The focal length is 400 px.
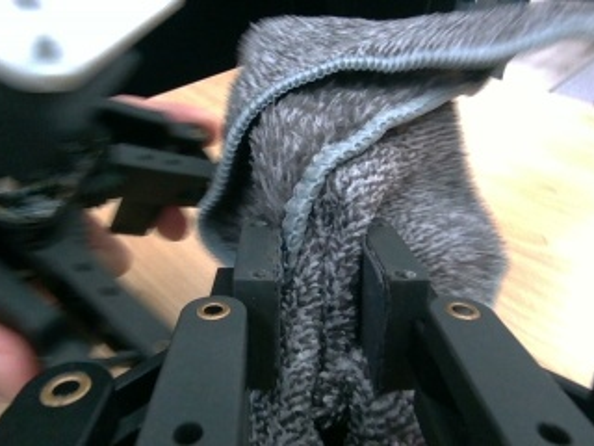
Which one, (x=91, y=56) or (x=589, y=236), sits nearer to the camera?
(x=91, y=56)

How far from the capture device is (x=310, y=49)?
0.10 metres

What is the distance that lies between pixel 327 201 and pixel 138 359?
67 millimetres

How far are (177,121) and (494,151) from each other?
308 millimetres

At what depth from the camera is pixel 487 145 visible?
1.234 feet

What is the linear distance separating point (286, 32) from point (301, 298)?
0.08m

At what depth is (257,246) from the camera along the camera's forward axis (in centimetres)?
8.7

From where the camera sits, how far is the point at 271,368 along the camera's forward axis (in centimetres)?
7.7

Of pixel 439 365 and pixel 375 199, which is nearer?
pixel 439 365

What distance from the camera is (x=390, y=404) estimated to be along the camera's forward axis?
8.8cm

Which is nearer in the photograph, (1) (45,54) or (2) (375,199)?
(1) (45,54)

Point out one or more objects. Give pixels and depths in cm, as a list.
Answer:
- cloth (353, 168): 9.2 cm

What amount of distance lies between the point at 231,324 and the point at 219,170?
55mm

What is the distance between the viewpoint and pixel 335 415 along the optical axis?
91 mm

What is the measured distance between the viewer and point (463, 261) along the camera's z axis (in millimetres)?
118

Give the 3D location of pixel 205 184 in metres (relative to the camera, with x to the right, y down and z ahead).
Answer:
(-0.036, -0.015, 0.156)

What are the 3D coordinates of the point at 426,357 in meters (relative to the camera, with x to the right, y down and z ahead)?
(0.023, 0.024, 0.072)

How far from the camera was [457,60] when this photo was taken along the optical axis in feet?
0.30
